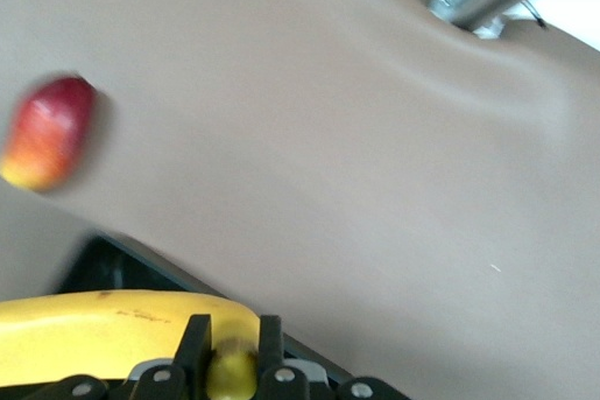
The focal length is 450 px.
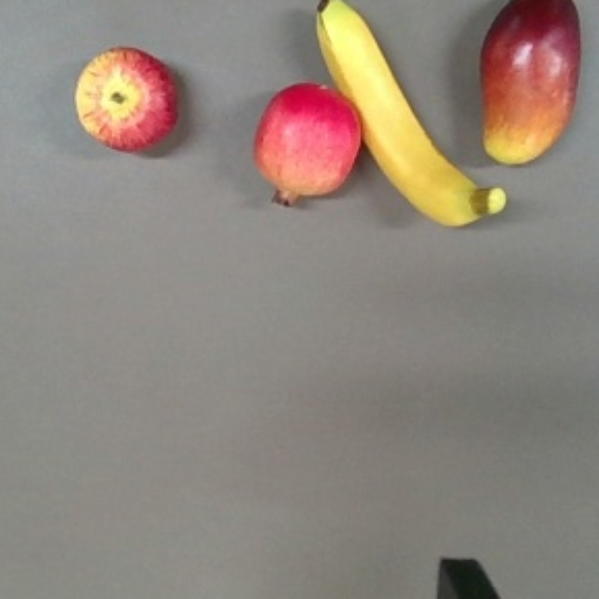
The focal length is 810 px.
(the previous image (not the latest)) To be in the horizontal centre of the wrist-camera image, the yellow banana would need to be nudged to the right.
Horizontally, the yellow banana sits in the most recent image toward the right.
